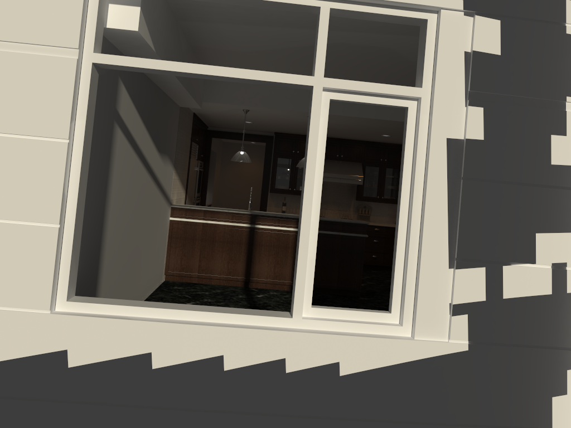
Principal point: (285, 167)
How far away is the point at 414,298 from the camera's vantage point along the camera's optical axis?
3.28m

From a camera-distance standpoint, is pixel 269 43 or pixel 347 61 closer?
pixel 269 43

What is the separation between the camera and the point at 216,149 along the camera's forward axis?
1204 cm

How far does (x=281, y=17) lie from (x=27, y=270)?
285 centimetres

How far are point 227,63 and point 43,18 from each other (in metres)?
3.30

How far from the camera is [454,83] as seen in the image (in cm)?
329

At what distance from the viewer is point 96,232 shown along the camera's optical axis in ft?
12.8

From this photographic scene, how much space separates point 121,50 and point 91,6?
2.83 feet

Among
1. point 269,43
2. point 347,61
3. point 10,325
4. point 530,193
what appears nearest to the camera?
point 10,325

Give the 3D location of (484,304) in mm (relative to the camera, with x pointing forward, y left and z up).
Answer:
(3242, -1313, -899)

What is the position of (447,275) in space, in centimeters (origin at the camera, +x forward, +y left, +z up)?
(325, -107, -71)

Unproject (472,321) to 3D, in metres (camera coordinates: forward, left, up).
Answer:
(3.23, -1.23, -1.01)

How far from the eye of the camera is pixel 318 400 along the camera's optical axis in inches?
123

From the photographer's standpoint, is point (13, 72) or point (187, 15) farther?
point (187, 15)

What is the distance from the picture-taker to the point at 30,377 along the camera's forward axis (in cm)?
303

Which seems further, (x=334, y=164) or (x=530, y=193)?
(x=334, y=164)

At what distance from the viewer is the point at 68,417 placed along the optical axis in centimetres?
303

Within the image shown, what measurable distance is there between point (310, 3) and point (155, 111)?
278 cm

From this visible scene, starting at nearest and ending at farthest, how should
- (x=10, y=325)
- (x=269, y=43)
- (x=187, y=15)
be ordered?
(x=10, y=325) < (x=187, y=15) < (x=269, y=43)

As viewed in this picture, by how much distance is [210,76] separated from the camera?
3.27 meters

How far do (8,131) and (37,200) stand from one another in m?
0.47

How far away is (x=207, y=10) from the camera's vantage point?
438 centimetres

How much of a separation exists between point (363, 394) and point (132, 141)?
3.02 m
